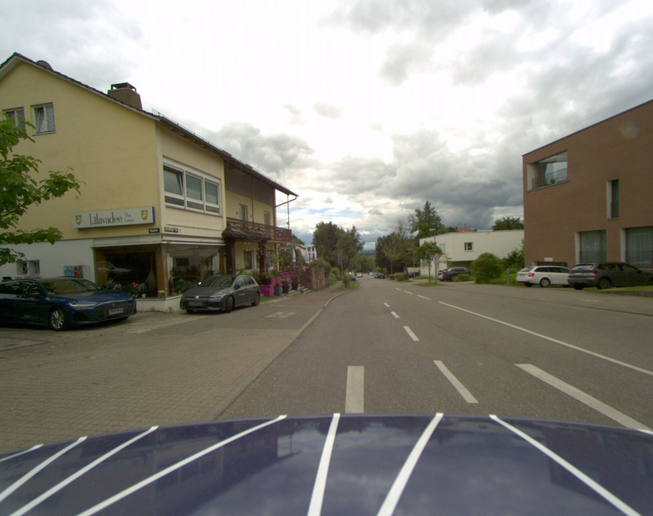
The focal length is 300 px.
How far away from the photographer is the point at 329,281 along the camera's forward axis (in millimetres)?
40637

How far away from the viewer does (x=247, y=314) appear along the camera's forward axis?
11937 millimetres

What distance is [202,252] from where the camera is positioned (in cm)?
1426

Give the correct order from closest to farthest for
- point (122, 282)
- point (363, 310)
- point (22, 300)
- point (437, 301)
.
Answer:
point (22, 300) < point (363, 310) < point (437, 301) < point (122, 282)

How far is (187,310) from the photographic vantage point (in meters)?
10.9

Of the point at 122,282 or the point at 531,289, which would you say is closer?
the point at 122,282

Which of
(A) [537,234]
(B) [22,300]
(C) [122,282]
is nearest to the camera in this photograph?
(B) [22,300]

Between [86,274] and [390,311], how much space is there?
11.8 meters

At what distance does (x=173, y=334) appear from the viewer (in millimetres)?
8324

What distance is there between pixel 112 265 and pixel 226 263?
206 inches

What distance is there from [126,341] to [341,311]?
728 cm

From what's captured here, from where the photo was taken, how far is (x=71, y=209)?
39.9ft

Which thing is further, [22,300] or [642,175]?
[642,175]

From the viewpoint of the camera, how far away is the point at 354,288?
2682cm

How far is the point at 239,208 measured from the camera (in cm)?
2021

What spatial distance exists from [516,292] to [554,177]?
41.8 feet

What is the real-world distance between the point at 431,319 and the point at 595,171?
20.4m

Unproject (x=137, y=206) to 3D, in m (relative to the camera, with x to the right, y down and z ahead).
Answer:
(-6.97, -1.90, 11.52)

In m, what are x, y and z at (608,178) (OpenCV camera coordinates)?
(18.69, -5.27, 19.49)

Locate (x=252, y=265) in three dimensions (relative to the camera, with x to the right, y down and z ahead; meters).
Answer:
(-5.32, 0.59, 22.06)

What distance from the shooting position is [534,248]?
25821mm

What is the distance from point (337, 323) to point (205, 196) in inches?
369

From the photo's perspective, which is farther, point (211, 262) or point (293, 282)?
point (293, 282)
